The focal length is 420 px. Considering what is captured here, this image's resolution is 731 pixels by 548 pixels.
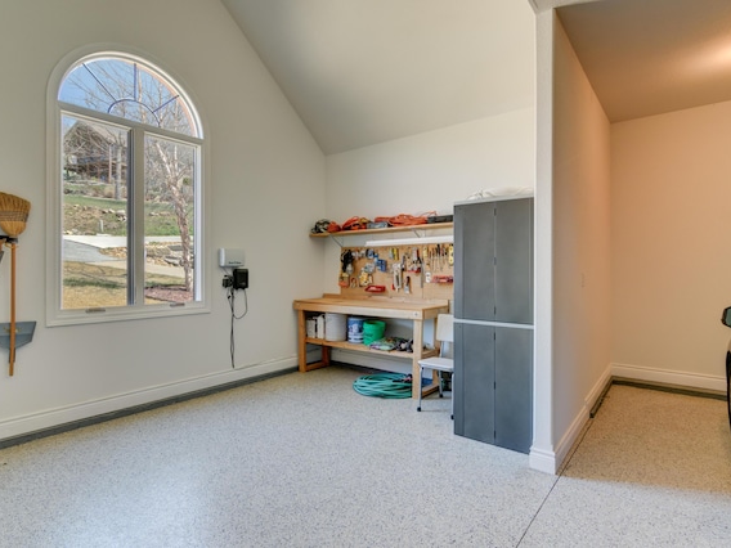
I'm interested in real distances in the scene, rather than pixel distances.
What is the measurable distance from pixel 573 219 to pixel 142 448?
11.1 ft

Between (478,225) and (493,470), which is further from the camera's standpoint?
(478,225)

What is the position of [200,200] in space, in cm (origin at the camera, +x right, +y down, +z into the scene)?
(-162, -72, 413)

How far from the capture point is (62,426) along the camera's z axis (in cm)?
318

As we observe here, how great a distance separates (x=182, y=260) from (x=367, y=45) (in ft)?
9.08

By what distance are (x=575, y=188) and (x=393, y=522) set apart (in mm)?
2460

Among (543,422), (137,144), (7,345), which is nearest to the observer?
(543,422)

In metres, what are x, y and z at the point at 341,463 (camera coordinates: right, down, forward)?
(-0.15, 1.20, 2.63)

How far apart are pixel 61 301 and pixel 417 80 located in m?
3.71

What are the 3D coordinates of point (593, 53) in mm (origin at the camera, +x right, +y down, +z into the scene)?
(1609, -1553, 2908)

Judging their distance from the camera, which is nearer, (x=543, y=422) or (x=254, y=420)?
(x=543, y=422)

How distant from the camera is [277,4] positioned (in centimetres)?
410

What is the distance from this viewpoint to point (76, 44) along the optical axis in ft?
10.7

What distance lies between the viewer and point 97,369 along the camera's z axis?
3.39 meters

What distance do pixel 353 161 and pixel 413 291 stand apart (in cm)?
187

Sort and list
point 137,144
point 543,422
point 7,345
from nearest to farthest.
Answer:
point 543,422, point 7,345, point 137,144

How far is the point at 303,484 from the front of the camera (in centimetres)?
238

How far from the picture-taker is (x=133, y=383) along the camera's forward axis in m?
3.61

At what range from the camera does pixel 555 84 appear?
2485mm

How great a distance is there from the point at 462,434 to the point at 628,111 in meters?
3.44

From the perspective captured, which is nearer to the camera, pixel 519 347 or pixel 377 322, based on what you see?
pixel 519 347

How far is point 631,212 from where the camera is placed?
168 inches

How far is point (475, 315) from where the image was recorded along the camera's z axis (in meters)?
2.99
